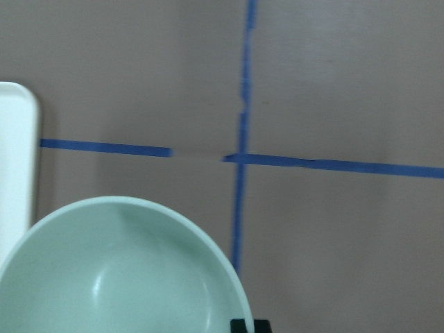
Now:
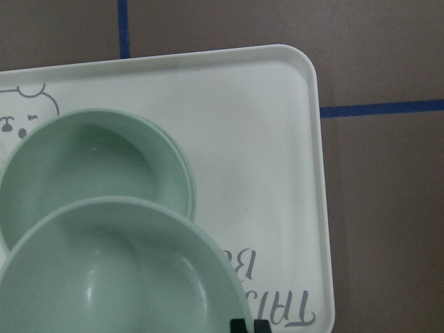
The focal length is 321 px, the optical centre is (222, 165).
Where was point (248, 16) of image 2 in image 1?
[7, 51]
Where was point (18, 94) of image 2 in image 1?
out of view
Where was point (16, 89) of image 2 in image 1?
out of view
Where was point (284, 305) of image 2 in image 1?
out of view
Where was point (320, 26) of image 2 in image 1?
[58, 68]
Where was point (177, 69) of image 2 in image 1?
out of view
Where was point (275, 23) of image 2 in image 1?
[26, 61]
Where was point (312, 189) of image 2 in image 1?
[29, 204]
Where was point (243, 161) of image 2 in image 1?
out of view
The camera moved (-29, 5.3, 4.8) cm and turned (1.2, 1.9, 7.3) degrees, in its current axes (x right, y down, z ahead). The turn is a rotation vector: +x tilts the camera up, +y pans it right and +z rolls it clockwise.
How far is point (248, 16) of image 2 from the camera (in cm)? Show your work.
In image 1: (7, 51)
Lens distortion: small
Without the rotation = (7, 51) rotated by (-1.2, -1.9, -7.3) degrees = (-20, 85)
Shift in x = -20 - 248 = -268 px
Pixels from centre = -20 - 222 = -242 px
Depth = (focal length · move right - pixels from centre · move ahead) / shift = (321 · (-29) - (-242) · 4.8) / (-268) = (-9309 - (-1161.6)) / (-268) = -8147.4 / (-268) = 30.4 cm
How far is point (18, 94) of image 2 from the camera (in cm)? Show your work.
In image 1: out of view, so can't triangulate
Depth by eye ≈ 32.0 cm
